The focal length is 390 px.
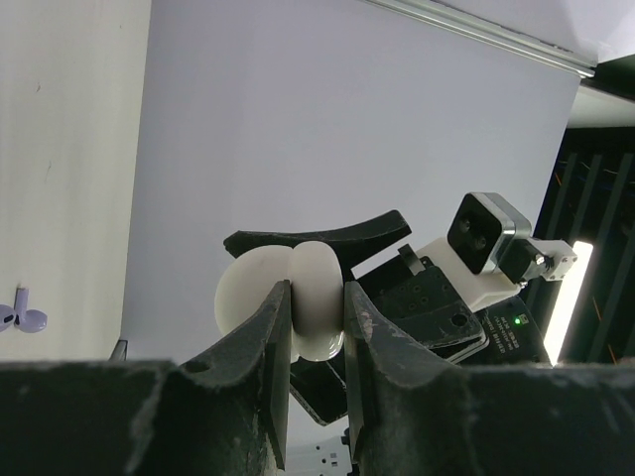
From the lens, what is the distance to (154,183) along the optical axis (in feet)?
2.266

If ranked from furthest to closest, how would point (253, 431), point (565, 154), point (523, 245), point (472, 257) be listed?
point (565, 154) > point (472, 257) > point (523, 245) > point (253, 431)

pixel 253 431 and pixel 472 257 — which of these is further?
pixel 472 257

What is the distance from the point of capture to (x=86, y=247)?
1.310 feet

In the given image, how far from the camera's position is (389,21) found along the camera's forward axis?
74.1 cm

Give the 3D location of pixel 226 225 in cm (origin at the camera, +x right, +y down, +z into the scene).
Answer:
(-18.7, -2.2, 74.7)

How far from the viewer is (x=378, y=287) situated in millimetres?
266

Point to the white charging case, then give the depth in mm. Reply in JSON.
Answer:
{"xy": [298, 293], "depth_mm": 140}

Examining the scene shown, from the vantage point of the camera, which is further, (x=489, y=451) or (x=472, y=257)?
(x=472, y=257)

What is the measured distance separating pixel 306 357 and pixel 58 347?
30.8 cm

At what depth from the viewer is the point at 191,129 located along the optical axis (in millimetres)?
687

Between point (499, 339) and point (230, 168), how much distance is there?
1.891ft

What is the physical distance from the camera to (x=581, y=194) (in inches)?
79.93

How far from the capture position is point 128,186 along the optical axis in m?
0.585

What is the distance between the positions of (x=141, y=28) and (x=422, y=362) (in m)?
0.613

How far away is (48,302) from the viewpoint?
30.7cm

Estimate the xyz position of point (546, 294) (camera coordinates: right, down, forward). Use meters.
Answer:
(1.234, 0.315, 2.128)

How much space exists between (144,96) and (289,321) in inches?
26.68
